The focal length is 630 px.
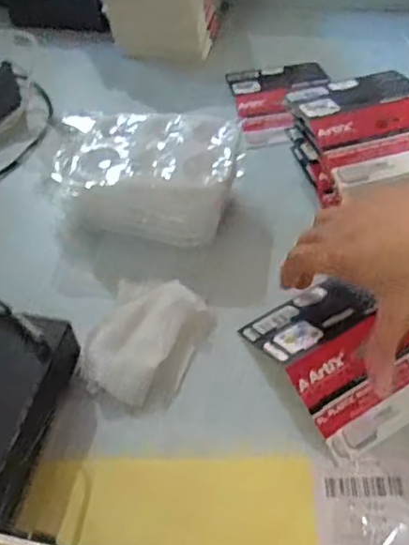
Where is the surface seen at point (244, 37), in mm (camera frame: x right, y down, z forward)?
(45, -267, 689)

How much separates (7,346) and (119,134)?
191mm

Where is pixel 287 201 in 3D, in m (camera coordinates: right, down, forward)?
(0.071, -0.061, 0.531)

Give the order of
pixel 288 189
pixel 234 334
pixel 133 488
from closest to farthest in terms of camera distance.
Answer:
pixel 133 488 → pixel 234 334 → pixel 288 189

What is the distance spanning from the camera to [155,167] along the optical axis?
0.467 m

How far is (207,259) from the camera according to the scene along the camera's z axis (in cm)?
47.9

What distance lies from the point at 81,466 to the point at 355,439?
0.164 meters

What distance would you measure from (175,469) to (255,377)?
7.7 cm

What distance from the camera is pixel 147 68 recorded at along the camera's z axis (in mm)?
679

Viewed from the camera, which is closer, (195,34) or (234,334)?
(234,334)

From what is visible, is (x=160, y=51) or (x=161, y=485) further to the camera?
(x=160, y=51)

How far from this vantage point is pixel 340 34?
69.0 centimetres

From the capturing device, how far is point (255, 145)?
0.573m

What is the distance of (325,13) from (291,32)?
0.149 feet

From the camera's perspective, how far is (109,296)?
1.558 ft

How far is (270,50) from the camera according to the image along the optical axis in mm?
682

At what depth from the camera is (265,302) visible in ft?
1.498

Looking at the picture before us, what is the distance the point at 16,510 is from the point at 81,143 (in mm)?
267

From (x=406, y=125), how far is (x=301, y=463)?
24.7cm

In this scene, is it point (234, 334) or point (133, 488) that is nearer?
point (133, 488)

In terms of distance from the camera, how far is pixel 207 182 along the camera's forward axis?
0.459m

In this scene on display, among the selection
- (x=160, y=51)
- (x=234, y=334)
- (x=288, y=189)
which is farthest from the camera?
(x=160, y=51)

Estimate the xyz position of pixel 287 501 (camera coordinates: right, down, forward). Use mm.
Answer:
(48, 132, 378)
